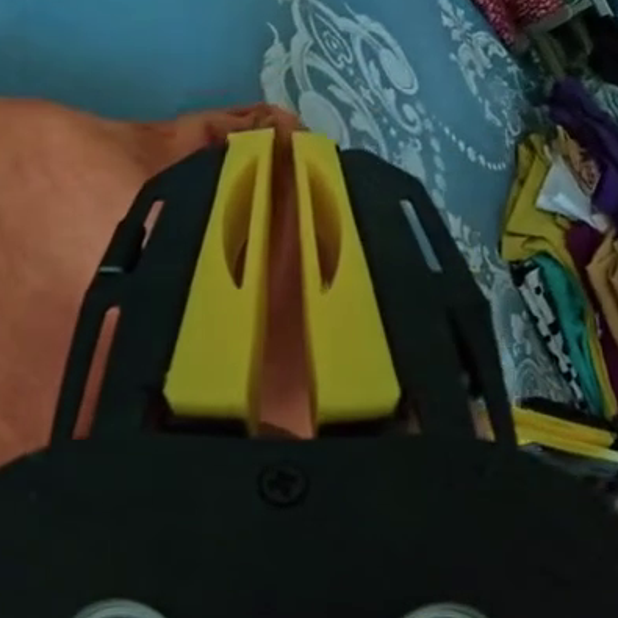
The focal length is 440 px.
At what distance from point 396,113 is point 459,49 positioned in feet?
0.998

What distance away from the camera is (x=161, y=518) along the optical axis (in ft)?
0.179

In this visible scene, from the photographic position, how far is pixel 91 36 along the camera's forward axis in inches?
7.62

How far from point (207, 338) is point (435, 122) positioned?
461mm

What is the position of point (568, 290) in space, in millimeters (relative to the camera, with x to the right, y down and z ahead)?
(309, -3, 484)

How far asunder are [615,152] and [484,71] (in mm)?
273

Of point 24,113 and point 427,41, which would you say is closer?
point 24,113

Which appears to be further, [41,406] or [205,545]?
[41,406]

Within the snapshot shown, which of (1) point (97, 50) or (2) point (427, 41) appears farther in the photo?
(2) point (427, 41)

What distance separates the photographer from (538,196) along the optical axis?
20.14 inches

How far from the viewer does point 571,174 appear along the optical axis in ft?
1.690

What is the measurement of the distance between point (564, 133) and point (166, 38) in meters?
0.615

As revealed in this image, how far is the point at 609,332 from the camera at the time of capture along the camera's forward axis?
0.489 metres

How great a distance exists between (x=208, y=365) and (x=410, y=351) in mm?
34

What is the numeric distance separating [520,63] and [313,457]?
98.6 cm

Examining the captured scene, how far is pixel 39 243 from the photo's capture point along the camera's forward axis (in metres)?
0.170

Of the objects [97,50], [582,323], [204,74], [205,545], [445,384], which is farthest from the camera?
[582,323]

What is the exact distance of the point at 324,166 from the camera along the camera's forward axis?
0.340 ft

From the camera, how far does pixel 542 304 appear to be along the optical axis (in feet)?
1.642

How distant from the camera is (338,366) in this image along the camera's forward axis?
75 mm

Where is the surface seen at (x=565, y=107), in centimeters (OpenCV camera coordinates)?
(44.0, -30.3, 61.1)

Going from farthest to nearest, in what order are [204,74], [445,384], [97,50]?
[204,74]
[97,50]
[445,384]

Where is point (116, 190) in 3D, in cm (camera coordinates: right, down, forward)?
(-8.7, -4.9, 18.0)
